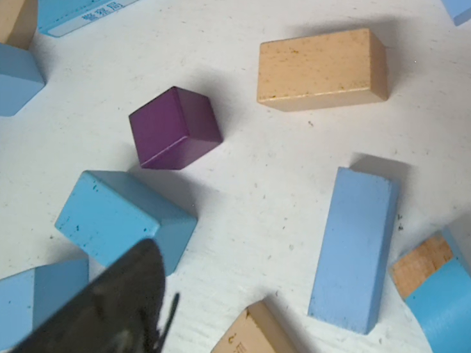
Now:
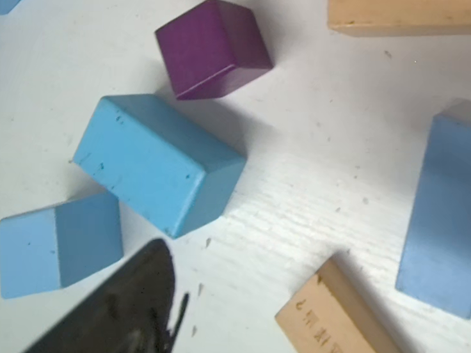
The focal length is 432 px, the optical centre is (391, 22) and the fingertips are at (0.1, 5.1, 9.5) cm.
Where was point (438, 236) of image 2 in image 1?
[339, 265]
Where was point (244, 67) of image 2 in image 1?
[196, 139]
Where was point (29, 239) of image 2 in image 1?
[10, 297]
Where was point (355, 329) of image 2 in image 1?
out of view
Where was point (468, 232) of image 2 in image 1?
[362, 260]
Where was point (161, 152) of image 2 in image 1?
[125, 211]
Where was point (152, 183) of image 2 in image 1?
[117, 238]
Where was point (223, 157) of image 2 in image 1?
[176, 215]
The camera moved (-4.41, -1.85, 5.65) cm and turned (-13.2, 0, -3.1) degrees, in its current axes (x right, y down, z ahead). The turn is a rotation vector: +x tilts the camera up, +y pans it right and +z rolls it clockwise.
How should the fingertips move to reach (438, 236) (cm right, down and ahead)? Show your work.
Match in image 1: (339, 265)
Lens distortion: small
With the camera's turn undone = (339, 265) rotated by (13.2, 0, 3.1) degrees = (334, 144)
Disparity in x = 334 - 438 = -104 px
Pixels from centre = 334 - 391 = -57 px
Depth = (focal length · move right - pixels from centre · move ahead) / disparity = (432 · (-4.41) - (-57) · 5.65) / (-104) = (-1905.12 - (-322.05)) / (-104) = -1583.07 / (-104) = 15.2 cm
Right of the camera ≈ 1.6 cm
Down from the camera ≈ 7.1 cm
From the fingertips = (right, down, depth) - fingertips = (1.6, 7.1, 15.2) - (0.1, 5.1, 9.5) = (1.5, 2.0, 5.7) cm
Between the fingers? no
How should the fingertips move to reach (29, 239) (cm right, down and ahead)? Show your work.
Match in image 1: (10, 297)
Lens distortion: small
With the camera's turn undone = (10, 297) rotated by (13.2, 0, 3.1) degrees = (38, 155)
Disparity in y = 155 - 239 = -84 px
Pixels from centre = 155 - 22 = 133 px
Depth = (focal length · move down - pixels from centre · move ahead) / disparity = (432 · (-1.85) - 133 · 5.65) / (-84) = (-799.2 - 751.45) / (-84) = -1550.65 / (-84) = 18.5 cm
Right of the camera ≈ -15.6 cm
Down from the camera ≈ 8.7 cm
From the fingertips = (right, down, depth) - fingertips = (-15.6, 8.7, 18.5) - (0.1, 5.1, 9.5) = (-15.7, 3.6, 9.0) cm
Between the fingers? no
